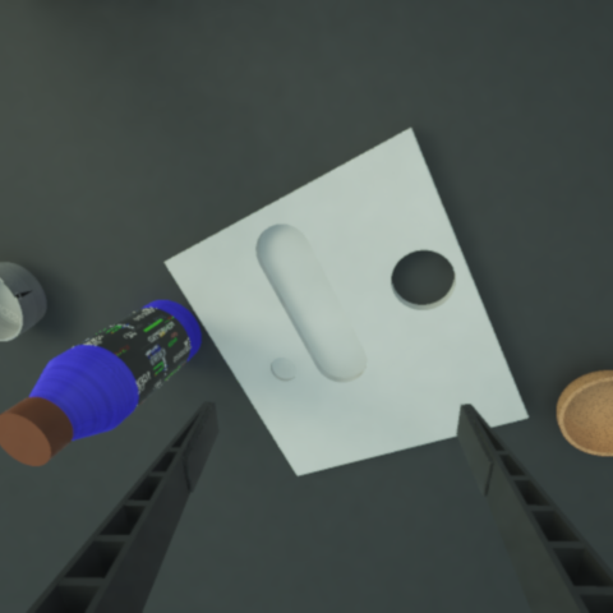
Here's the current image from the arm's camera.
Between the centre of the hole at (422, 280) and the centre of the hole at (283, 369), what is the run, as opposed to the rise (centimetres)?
approximately 11.3cm
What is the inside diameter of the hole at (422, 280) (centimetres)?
approximately 3.7cm
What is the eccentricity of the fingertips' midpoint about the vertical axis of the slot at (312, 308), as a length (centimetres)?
approximately 3.4cm
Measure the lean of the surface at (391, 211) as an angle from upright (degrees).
approximately 90 degrees
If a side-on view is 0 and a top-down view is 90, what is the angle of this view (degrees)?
approximately 64 degrees
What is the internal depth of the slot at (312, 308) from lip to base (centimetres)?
approximately 0.6cm
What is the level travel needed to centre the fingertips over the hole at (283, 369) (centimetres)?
approximately 6.9cm
